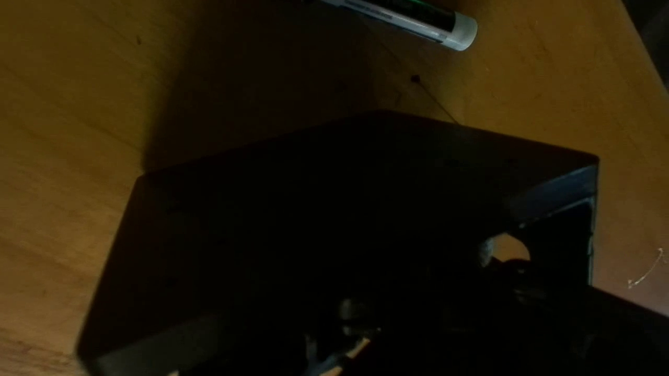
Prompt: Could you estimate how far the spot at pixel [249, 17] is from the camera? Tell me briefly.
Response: In camera coordinates, the spot at pixel [249, 17] has a depth of 18.6 cm.

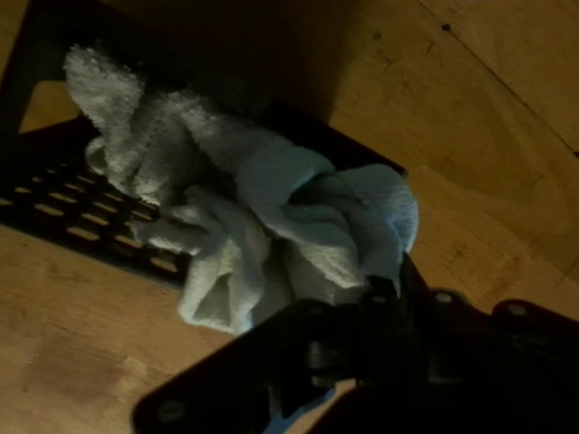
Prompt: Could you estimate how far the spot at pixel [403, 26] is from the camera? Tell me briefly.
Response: In camera coordinates, the spot at pixel [403, 26] has a depth of 28.0 cm.

